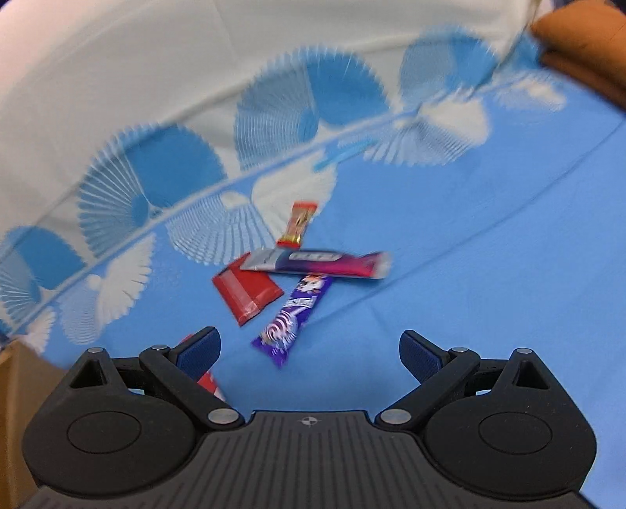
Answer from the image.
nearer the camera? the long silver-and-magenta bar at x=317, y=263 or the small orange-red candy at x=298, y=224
That's the long silver-and-magenta bar.
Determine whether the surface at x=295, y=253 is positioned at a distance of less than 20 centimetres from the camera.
nope
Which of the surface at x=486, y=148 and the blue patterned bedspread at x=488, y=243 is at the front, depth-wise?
The blue patterned bedspread at x=488, y=243, by the look of it.
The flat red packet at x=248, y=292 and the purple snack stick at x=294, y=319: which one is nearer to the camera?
Going with the purple snack stick.
